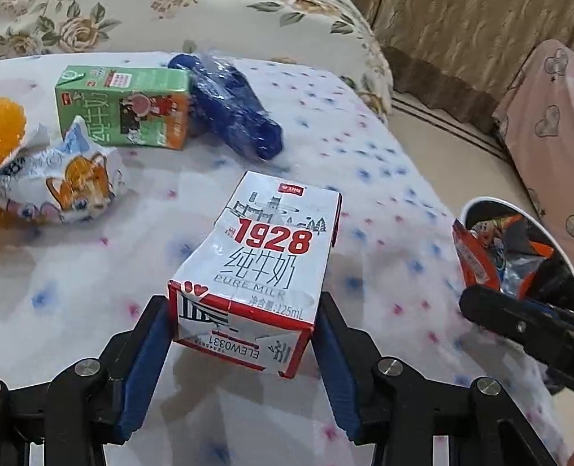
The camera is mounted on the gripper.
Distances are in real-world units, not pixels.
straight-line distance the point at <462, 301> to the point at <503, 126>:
214 cm
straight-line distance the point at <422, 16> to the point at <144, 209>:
203 cm
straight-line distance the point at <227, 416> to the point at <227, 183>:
13 cm
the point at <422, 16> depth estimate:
158 cm
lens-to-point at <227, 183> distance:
21 cm
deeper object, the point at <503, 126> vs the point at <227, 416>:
The point at <503, 126>
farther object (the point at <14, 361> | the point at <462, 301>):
The point at <462, 301>
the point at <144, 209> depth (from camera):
18 cm
